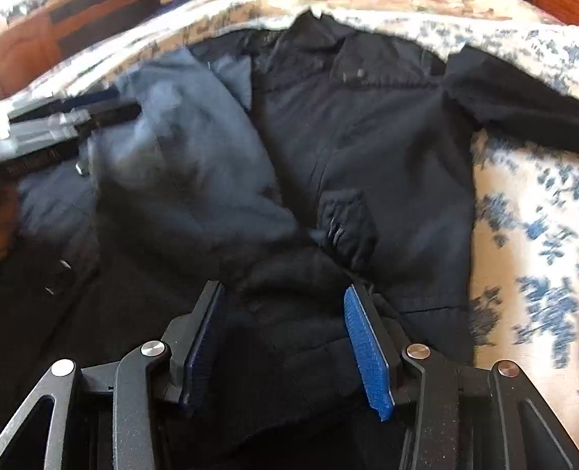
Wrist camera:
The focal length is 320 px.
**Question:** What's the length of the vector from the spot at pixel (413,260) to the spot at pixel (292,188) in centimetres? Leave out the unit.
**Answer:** 8.8

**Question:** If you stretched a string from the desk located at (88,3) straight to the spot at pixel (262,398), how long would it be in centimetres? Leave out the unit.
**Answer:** 171.3

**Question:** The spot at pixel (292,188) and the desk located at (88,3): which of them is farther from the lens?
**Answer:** desk located at (88,3)

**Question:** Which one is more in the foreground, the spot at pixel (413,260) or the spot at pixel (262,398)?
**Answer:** spot at pixel (262,398)

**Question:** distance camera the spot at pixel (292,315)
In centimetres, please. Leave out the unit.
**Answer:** 12.6

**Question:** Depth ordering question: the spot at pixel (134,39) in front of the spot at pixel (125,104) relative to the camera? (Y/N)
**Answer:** N

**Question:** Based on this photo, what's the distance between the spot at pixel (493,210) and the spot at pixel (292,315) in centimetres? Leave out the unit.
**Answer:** 15.2

